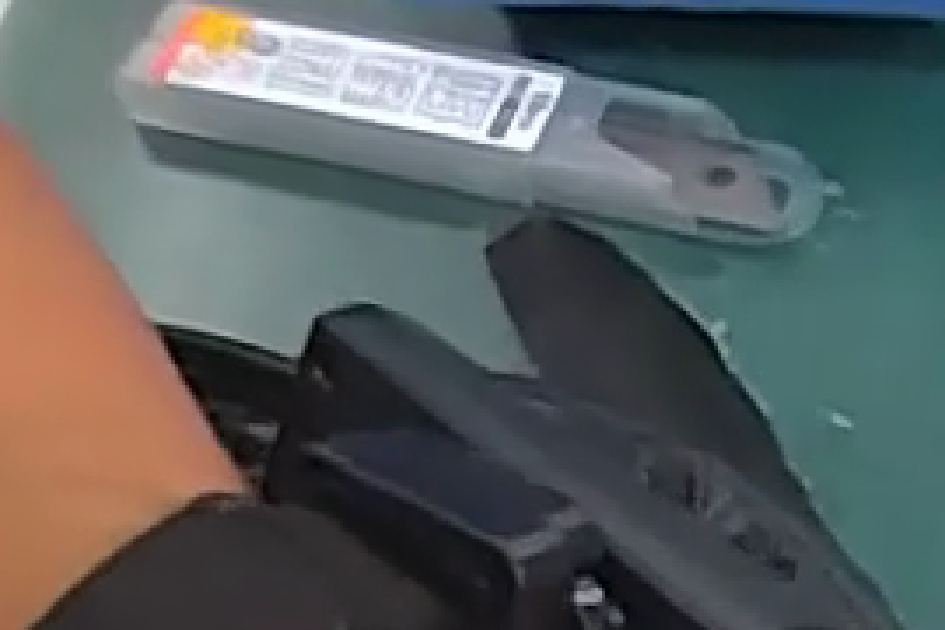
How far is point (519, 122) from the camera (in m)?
0.351
